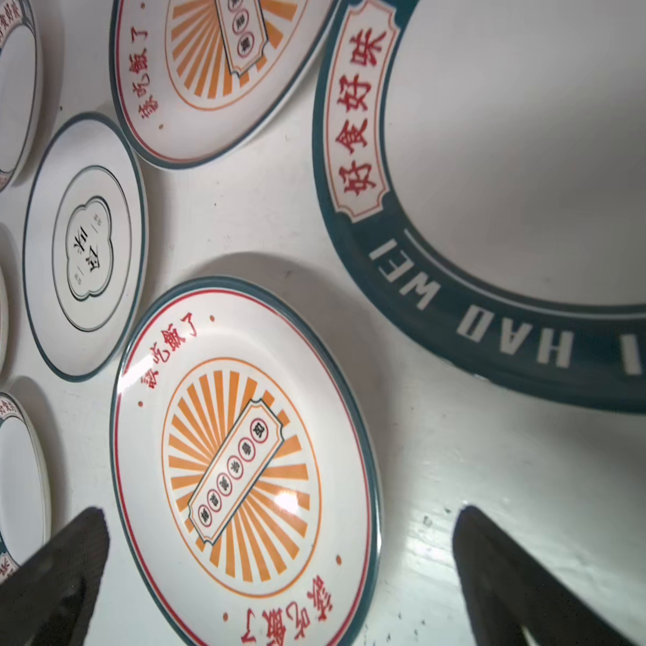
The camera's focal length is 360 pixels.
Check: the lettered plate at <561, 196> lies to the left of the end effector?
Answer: no
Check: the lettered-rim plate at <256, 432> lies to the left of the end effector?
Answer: yes
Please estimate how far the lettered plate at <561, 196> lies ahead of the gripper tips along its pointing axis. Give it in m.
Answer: 0.057
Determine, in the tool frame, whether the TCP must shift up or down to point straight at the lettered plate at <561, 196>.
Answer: up
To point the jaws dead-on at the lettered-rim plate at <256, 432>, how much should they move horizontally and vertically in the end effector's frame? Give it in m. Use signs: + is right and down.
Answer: [-0.011, 0.043]
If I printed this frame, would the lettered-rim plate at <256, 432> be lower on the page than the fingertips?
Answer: no
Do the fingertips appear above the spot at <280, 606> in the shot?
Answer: yes
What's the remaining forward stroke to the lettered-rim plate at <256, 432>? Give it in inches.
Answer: 3.1
